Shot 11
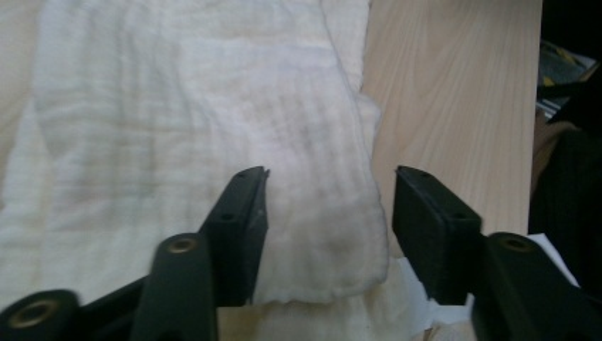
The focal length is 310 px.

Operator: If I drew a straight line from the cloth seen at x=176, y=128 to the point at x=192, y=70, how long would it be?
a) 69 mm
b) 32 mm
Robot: b
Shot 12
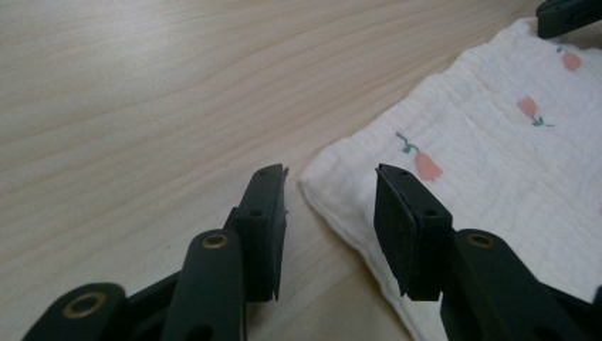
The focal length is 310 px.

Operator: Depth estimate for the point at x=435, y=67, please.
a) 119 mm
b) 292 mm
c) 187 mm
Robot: c
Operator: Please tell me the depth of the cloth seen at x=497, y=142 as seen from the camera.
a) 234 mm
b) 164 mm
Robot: b
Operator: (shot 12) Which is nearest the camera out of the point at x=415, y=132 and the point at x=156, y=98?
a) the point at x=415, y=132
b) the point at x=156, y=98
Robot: b
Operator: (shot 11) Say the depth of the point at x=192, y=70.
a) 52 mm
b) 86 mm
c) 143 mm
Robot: c
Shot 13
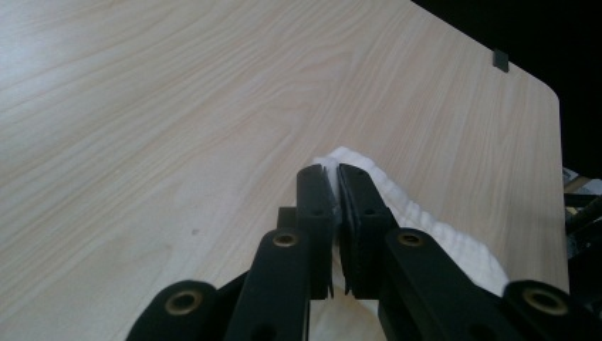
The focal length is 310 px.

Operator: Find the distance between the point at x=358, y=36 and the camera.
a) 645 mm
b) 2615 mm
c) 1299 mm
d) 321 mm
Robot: d
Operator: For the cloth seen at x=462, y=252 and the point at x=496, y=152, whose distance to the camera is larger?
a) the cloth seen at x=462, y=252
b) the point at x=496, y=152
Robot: b
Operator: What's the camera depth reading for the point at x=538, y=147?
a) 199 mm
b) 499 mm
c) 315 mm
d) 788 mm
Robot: c
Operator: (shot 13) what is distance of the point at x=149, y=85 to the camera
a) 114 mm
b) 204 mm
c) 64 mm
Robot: b
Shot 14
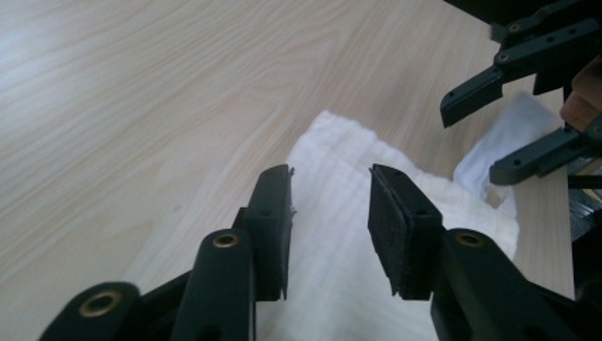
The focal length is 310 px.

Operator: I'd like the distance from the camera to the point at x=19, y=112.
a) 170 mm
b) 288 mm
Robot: a
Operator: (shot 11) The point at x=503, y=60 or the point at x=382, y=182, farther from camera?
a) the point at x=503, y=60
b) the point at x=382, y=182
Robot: a
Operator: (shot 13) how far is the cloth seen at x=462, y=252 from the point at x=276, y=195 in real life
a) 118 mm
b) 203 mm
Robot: a
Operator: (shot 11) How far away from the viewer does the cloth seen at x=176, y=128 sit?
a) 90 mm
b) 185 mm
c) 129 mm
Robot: c
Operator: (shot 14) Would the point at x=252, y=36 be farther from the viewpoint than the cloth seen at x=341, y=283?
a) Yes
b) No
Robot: a
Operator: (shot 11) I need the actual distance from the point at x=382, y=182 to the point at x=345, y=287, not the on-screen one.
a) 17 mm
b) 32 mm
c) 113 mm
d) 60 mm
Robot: d
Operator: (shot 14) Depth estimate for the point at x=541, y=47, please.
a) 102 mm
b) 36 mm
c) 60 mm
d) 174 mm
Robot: d
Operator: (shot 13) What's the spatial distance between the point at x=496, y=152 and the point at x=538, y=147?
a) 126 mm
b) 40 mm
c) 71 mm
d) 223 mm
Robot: c
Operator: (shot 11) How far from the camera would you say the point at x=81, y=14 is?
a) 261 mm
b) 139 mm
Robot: b
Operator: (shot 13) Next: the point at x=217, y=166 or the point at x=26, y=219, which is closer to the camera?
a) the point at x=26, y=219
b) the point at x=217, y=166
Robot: a
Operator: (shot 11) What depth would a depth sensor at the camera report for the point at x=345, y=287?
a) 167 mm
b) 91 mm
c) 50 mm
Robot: b
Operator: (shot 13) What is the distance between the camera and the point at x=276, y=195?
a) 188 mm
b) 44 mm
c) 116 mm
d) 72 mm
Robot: a
